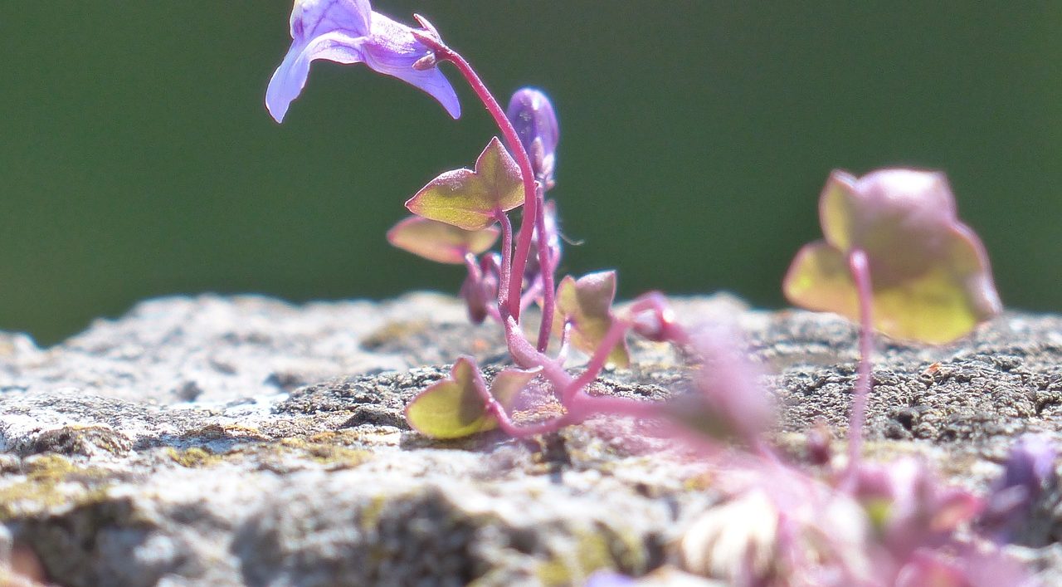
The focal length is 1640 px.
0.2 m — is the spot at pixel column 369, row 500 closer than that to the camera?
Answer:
yes
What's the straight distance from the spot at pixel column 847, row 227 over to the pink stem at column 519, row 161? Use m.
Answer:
0.025
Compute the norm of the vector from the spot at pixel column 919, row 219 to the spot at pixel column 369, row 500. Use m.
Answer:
0.033
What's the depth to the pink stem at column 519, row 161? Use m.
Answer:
0.106
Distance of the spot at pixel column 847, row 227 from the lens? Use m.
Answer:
0.089
